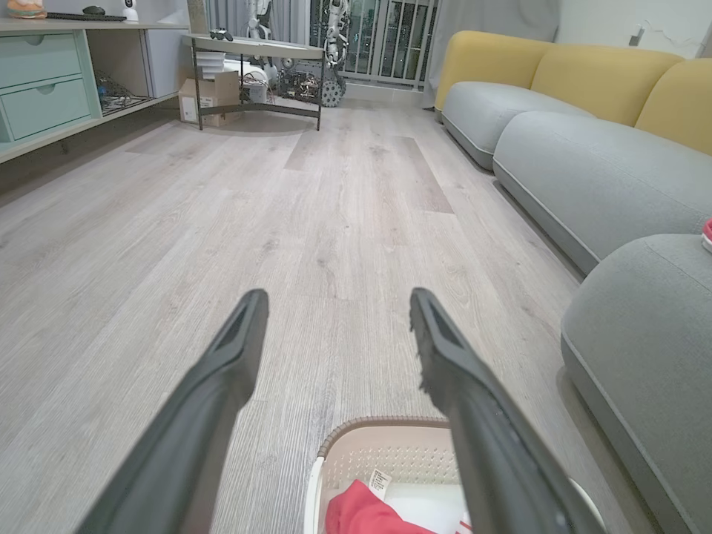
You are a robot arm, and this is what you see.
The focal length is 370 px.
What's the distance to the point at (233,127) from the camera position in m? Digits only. 2.18
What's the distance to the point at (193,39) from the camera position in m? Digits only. 1.83
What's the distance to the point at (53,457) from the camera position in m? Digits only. 0.52
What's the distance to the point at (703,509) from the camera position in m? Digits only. 0.41
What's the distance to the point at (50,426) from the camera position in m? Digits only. 0.56
